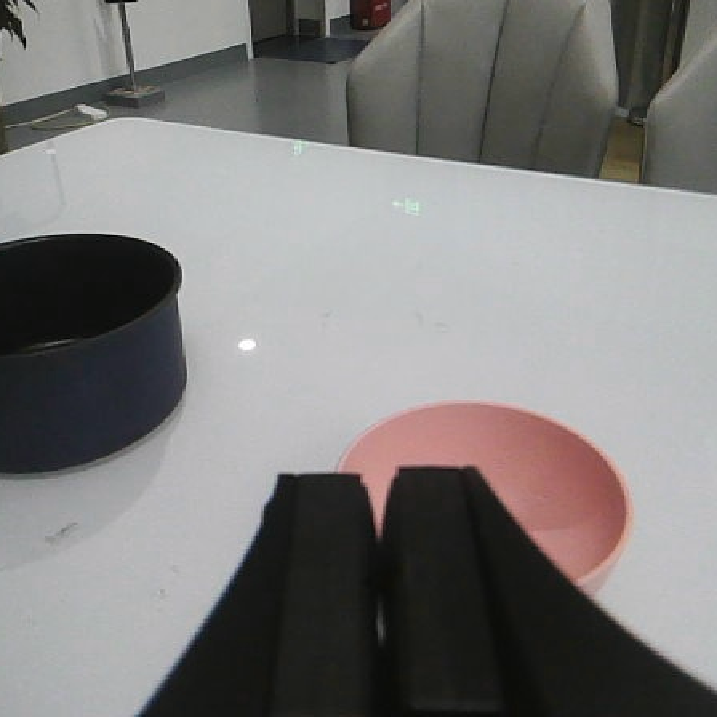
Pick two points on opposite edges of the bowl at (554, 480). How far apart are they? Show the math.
True size ≈ 13.3 cm
Edge pixels: (357, 439), (629, 523)
Size in pixels = √((629 - 357)² + (523 - 439)²) = 285 px
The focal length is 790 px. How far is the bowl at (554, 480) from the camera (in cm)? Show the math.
Distance = focal length · true size / size in pixels = 790 · 13.3 / 285 = 36.9 cm
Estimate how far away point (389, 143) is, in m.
1.460
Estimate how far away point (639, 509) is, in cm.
43.5
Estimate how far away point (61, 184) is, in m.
0.919
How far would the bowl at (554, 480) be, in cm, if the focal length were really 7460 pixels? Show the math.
Distance = focal length · true size / size in pixels = 7460 · 13.3 / 285 = 348.1 cm
